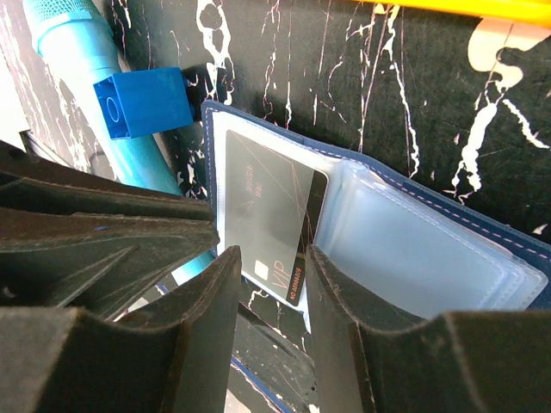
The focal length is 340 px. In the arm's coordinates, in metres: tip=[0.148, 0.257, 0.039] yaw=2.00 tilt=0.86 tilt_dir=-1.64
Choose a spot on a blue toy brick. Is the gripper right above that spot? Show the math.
Blue toy brick: pixel (142, 102)
Going straight down, the gripper lands at: (294, 242)
Gap right in the image ≈ -0.090 m
Gap up in the image ≈ 0.054 m
Image right, in the arm's axes = (cos(yaw), sin(yaw)) = (cos(2.00), sin(2.00)) = (-0.416, 0.909)
Image up, in the arm's axes = (-sin(yaw), cos(yaw)) = (-0.909, -0.416)
Move = gap right * image right + gap up * image up = -0.090 * (-0.416, 0.909) + 0.054 * (-0.909, -0.416) = (-0.012, -0.104) m
Goal = tip + move = (0.148, 0.257) + (-0.012, -0.104) = (0.136, 0.153) m
Length of the move = sqrt((-0.012)^2 + (-0.104)^2) = 0.105 m
Lined up (within 0.02 m)? 0.105 >= 0.02, so no
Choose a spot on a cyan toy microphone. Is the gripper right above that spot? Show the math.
Cyan toy microphone: pixel (73, 44)
Going straight down, the gripper lands at: (294, 242)
Gap right in the image ≈ -0.167 m
Gap up in the image ≈ 0.081 m
Image right, in the arm's axes = (cos(yaw), sin(yaw)) = (cos(2.00), sin(2.00)) = (-0.416, 0.909)
Image up, in the arm's axes = (-sin(yaw), cos(yaw)) = (-0.909, -0.416)
Move = gap right * image right + gap up * image up = -0.167 * (-0.416, 0.909) + 0.081 * (-0.909, -0.416) = (-0.004, -0.185) m
Goal = tip + move = (0.148, 0.257) + (-0.004, -0.185) = (0.144, 0.072) m
Length of the move = sqrt((-0.004)^2 + (-0.185)^2) = 0.185 m
Lined up (within 0.02 m)? 0.185 >= 0.02, so no
